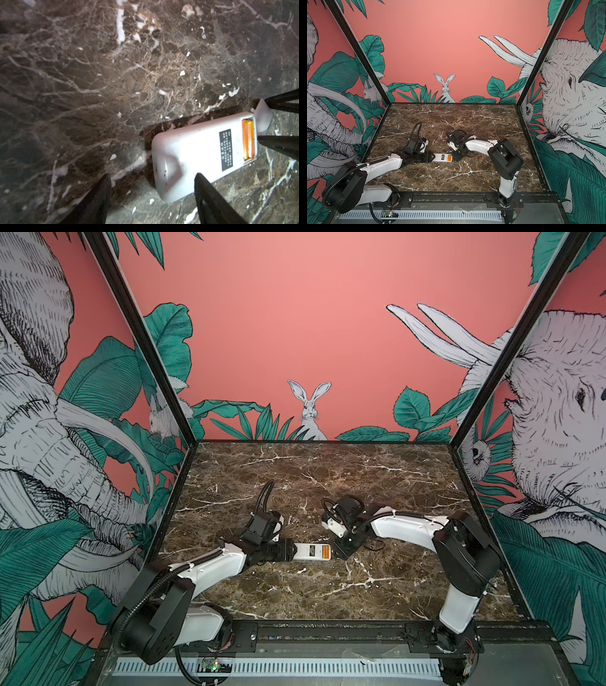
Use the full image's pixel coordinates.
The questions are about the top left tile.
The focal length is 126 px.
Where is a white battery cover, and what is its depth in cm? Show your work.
Position in the image: (264, 116)
Edge pixels: (259, 100), (267, 130)
Size in the image = sqrt((267 - 259)^2 + (130 - 100)^2) = 31 px
Actual size ≈ 4.0 cm
Depth = focal length * actual size / size in the image = 126 * 4.0 / 31 = 16.3 cm
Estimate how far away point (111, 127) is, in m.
0.098
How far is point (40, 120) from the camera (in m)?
0.081
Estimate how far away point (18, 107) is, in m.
0.076
